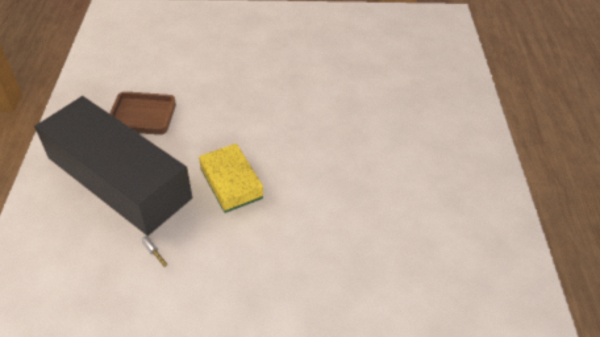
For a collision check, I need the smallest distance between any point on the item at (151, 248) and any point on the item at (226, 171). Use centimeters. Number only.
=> 10.8
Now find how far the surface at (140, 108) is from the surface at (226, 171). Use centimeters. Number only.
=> 23.1
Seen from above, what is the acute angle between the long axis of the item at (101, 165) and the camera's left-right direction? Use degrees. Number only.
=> 38
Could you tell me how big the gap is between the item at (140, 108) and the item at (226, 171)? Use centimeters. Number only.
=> 10.0
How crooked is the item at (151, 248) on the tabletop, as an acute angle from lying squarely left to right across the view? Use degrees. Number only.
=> 49
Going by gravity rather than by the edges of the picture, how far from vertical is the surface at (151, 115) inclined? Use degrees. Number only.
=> 90
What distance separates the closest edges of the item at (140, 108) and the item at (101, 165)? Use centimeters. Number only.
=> 1.4
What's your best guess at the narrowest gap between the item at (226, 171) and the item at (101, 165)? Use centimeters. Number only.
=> 3.1
